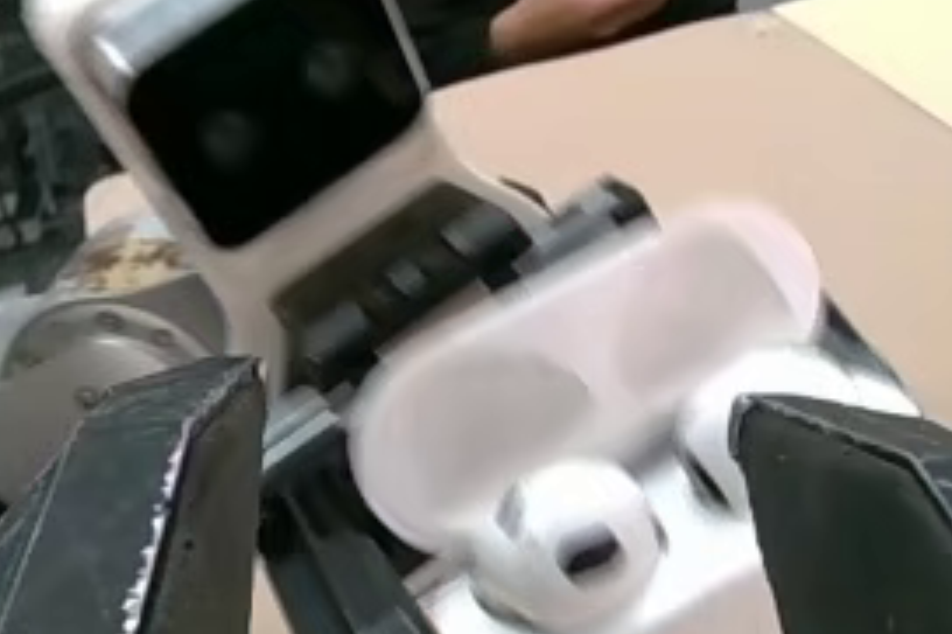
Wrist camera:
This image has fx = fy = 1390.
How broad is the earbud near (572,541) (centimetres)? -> Approx. 2.0 cm.
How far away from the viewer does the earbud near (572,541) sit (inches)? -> Approx. 5.2 in.
